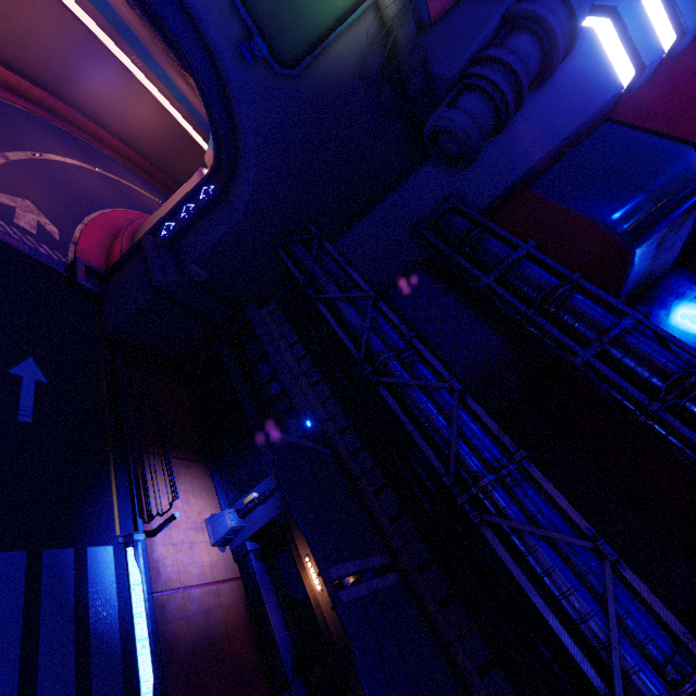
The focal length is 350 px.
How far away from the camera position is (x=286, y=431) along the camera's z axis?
14.9 m

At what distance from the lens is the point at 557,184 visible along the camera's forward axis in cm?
1852

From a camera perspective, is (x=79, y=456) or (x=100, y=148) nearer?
(x=79, y=456)

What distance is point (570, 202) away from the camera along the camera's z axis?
17.8 meters

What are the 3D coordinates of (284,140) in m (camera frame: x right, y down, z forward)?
(-2.69, -8.75, 14.70)

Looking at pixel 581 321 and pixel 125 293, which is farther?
pixel 125 293

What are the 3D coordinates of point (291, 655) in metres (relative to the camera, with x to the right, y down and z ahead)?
(-1.85, 10.12, 11.47)

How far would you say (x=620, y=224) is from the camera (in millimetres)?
16281

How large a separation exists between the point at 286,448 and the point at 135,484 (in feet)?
20.6

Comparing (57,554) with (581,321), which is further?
(581,321)

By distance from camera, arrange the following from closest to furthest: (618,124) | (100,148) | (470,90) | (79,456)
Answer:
(79,456) → (470,90) → (618,124) → (100,148)

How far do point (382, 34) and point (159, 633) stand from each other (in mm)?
21155

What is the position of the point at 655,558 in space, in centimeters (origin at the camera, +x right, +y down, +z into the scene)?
(1425, 976, 1614)

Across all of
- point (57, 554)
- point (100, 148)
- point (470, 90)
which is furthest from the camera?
point (100, 148)

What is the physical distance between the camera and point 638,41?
17516 millimetres

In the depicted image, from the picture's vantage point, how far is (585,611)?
7523 mm

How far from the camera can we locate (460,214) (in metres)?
18.9

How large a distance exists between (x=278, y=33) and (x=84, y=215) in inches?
752

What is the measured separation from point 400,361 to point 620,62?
66.8 feet

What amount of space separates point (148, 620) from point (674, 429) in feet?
53.5

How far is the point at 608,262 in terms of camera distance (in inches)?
640

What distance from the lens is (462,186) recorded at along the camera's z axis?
18.5 meters

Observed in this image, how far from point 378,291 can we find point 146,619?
1624cm
